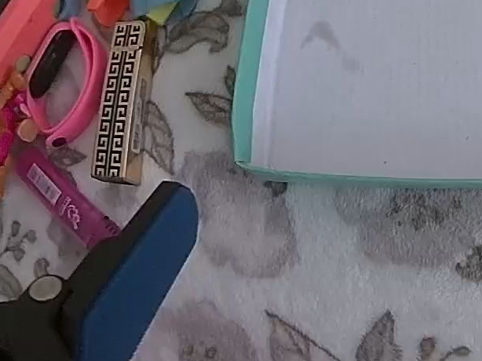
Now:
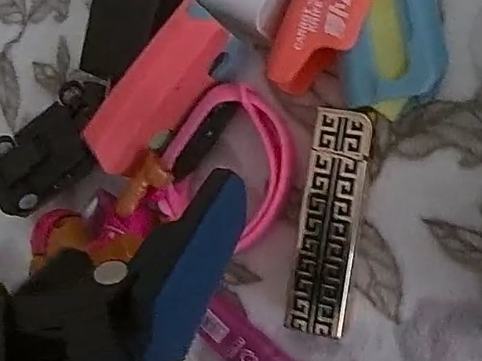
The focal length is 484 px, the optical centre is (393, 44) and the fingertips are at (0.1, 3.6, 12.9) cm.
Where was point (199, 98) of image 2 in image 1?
[47, 32]
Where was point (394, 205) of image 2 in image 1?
[167, 86]
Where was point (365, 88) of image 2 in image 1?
[141, 4]
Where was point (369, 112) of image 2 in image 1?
[145, 19]
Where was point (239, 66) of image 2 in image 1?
[74, 10]
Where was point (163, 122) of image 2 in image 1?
[23, 49]
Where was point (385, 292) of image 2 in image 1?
[163, 151]
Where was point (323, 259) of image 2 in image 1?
[114, 120]
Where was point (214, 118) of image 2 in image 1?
[56, 45]
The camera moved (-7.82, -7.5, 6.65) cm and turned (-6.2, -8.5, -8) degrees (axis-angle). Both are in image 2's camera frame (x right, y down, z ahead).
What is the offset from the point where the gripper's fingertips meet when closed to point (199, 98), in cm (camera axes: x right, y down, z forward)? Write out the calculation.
Match in image 1: (47, 32)
Lens distortion: too large to triangulate
Depth by eye ≈ 17.1 cm
Right of the camera ≈ -7.3 cm
Down from the camera ≈ 2.0 cm
From the fingertips = (right, down, depth) − fingertips = (-7.3, 2.0, 17.1) − (0.1, 3.6, 12.9) = (-7.4, -1.6, 4.2) cm
Would the fingertips close on that exact spot? no
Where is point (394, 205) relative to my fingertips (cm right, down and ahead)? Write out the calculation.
Match in image 1: (167, 86)
Lens distortion: large, but it mostly cancels out here
Corrected for the turn = (167, 86) rotated by (6.2, 8.5, 8) degrees = (249, 7)
Shift in y = 7 − 205 = -198 px
Pixels from centre = 7 − 44 = -37 px
Depth = (focal length × move down − pixels from centre × move ahead) ÷ shift = (484 × (-7.5) − (-37) × 6.65) ÷ (-198) = (-3630 − (-246.05)) ÷ (-198) = -3383.95 ÷ (-198) = 17.1 cm
Right of the camera ≈ 0.0 cm
Down from the camera ≈ 5.9 cm
From the fingertips = (right, down, depth) − fingertips = (0.0, 5.9, 17.1) − (0.1, 3.6, 12.9) = (-0.1, 2.3, 4.2) cm
Would the fingertips close on that exact spot? no
